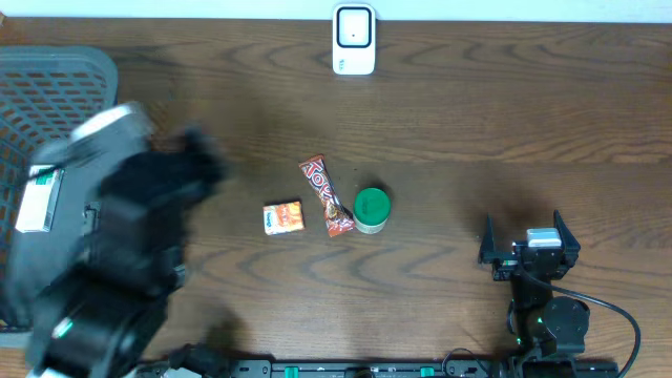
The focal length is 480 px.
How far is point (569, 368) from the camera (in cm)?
64.3
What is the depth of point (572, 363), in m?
0.65
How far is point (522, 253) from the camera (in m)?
0.70
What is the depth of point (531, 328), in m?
0.63
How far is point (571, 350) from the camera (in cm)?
57.8
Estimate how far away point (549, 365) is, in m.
0.65
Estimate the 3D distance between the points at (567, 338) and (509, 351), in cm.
14.7
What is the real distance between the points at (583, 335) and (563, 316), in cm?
3.0
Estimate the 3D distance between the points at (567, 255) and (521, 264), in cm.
7.5
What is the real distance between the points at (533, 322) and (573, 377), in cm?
9.2
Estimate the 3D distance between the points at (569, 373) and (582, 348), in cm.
7.8
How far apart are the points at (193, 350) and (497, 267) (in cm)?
46.2
